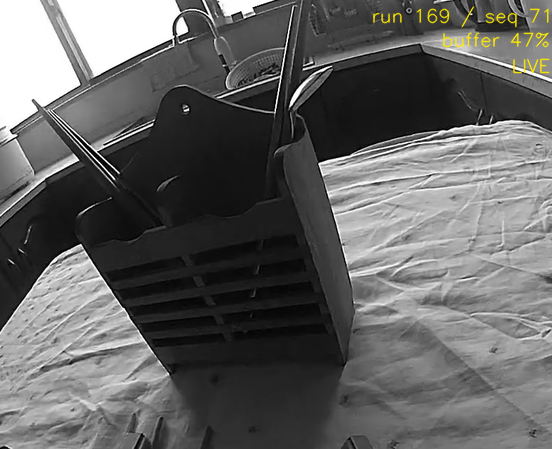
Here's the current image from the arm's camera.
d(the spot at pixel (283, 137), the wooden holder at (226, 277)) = 9.2 cm.
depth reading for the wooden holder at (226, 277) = 25.7 cm.
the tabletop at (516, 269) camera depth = 28.6 cm.
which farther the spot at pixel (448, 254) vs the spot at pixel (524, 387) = The spot at pixel (448, 254).
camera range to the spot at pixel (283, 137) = 26.4 cm.
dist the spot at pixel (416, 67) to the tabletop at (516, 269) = 115.6 cm.
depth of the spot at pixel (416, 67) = 127.4 cm.
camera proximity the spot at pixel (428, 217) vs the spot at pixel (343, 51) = The spot at pixel (428, 217).
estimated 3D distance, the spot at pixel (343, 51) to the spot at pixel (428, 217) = 128.2 cm.
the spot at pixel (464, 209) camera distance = 38.5 cm.
